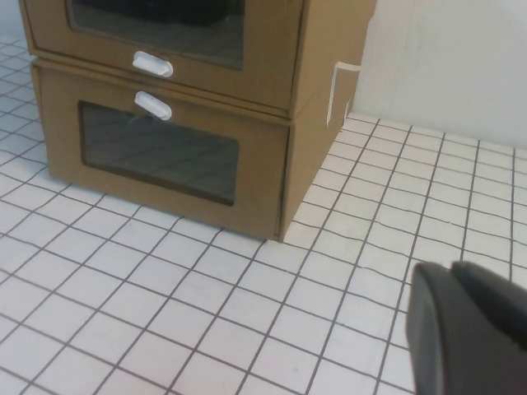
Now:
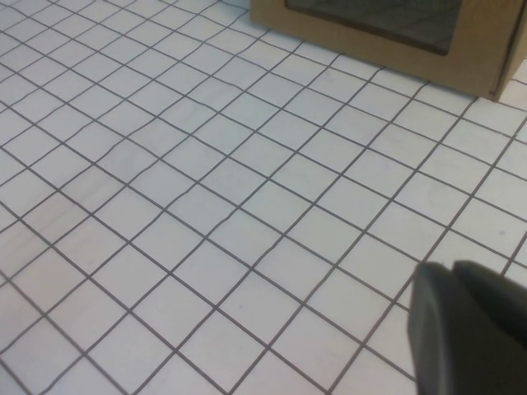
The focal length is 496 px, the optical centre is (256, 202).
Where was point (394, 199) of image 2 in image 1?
[197, 349]
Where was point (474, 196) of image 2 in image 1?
[269, 335]
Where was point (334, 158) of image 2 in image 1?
[137, 312]
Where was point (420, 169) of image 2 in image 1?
[220, 314]
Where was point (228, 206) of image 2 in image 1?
[20, 382]
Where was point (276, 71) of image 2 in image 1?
[77, 225]
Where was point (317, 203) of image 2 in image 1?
[119, 365]
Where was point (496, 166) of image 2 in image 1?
[285, 303]
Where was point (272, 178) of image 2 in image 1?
[70, 343]
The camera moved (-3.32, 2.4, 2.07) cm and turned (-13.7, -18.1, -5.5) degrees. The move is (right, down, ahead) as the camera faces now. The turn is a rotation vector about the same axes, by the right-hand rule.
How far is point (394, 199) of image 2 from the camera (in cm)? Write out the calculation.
Match in image 1: (197, 349)
Lens distortion: small
With the camera's turn undone = (197, 349) rotated by (13.7, 18.1, 5.5) degrees = (347, 228)
Parallax in x = 347 - 394 = -47 px
Pixels from centre = 347 - 256 = 91 px
Depth = (focal length * move right - pixels from centre * move ahead) / parallax = (496 * (-3.32) - 91 * 2.07) / (-47) = (-1646.72 - 188.37) / (-47) = -1835.09 / (-47) = 39.0 cm
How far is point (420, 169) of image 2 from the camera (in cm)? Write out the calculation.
Match in image 1: (220, 314)
Lens distortion: small
With the camera's turn undone = (220, 314) rotated by (13.7, 18.1, 5.5) degrees = (374, 198)
Parallax in x = 374 - 420 = -46 px
Pixels from centre = 374 - 256 = 118 px
Depth = (focal length * move right - pixels from centre * move ahead) / parallax = (496 * (-3.32) - 118 * 2.07) / (-46) = (-1646.72 - 244.26) / (-46) = -1890.98 / (-46) = 41.1 cm
